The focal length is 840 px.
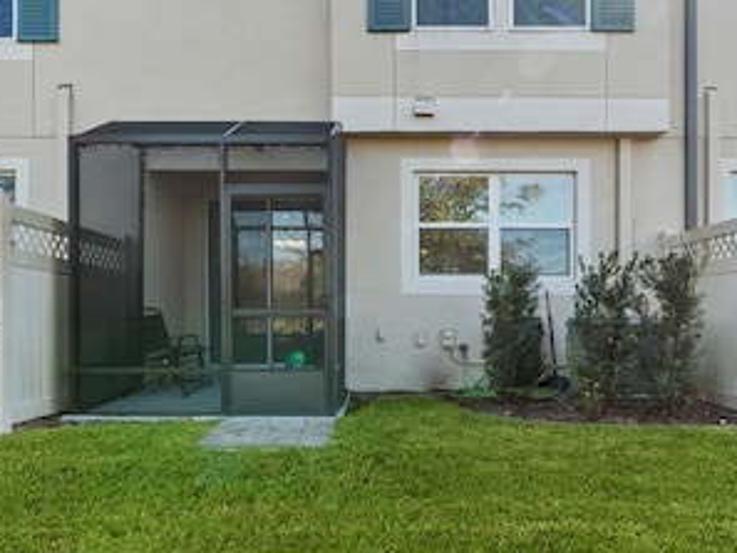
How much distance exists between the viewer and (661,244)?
30.8 ft

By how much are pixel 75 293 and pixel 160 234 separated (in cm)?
274

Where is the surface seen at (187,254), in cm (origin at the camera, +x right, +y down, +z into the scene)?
(-239, -31, 1118)

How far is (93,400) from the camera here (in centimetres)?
812

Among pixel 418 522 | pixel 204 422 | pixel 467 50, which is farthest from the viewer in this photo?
pixel 467 50

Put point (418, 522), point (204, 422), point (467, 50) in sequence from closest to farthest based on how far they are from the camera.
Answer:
point (418, 522), point (204, 422), point (467, 50)

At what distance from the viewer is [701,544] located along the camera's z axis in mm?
4190

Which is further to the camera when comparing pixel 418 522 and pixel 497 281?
pixel 497 281

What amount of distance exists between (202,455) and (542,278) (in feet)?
15.5

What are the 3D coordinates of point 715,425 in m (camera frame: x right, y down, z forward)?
(2.99, 1.27, 7.30)

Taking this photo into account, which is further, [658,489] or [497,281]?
[497,281]

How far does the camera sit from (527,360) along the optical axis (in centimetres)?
873

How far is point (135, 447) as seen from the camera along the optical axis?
20.9ft

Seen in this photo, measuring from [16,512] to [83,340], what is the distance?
3.37 metres

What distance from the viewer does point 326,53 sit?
9529 millimetres

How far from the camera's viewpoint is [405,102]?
905 cm

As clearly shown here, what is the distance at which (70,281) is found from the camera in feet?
26.2

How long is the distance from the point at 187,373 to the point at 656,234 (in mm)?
5385

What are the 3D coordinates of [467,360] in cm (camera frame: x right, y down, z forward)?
(110, 92, 937)

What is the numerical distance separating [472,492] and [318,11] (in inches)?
246

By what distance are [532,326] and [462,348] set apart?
3.18 ft

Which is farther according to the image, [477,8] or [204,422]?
[477,8]

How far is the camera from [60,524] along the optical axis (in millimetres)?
4638
